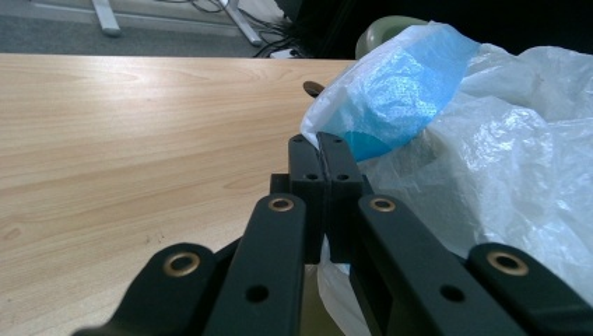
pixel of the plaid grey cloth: Not in view
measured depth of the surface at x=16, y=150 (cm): 24
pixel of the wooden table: x=127, y=133
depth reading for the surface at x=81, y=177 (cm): 25
